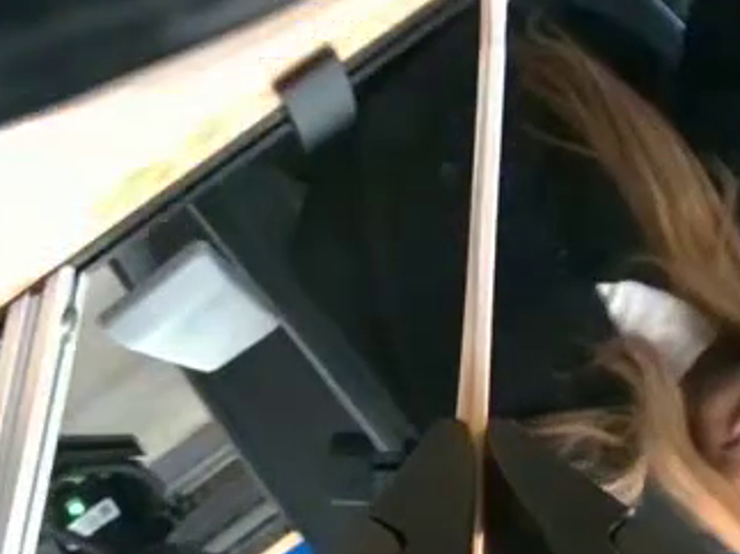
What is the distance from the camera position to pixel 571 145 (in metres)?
0.592

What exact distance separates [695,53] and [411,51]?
0.404 meters

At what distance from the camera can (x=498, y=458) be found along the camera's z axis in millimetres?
88

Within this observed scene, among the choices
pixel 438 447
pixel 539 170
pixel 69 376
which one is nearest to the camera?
pixel 438 447

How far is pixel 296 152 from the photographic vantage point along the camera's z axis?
29.7 cm

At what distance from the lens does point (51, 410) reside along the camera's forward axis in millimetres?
275

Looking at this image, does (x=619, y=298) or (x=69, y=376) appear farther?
(x=619, y=298)

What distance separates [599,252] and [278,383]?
46.3 cm

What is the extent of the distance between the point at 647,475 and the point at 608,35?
0.353 meters

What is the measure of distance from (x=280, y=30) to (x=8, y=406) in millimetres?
164

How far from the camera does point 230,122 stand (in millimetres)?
256

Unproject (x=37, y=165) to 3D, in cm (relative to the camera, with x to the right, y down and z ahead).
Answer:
(-9.1, -3.0, 21.2)

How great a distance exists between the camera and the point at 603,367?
21.64 inches

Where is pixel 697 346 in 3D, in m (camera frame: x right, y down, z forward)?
(0.250, 0.053, 0.549)

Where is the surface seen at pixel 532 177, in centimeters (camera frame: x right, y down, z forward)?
(13.0, -7.8, 59.0)

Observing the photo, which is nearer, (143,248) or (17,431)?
(17,431)

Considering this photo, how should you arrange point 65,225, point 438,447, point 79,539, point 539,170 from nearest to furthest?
point 438,447 < point 65,225 < point 79,539 < point 539,170

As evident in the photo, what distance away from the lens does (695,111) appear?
1.939 feet

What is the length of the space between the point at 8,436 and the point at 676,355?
1.510 ft

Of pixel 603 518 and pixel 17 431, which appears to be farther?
pixel 17 431

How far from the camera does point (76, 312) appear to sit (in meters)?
0.280

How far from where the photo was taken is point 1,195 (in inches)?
8.44
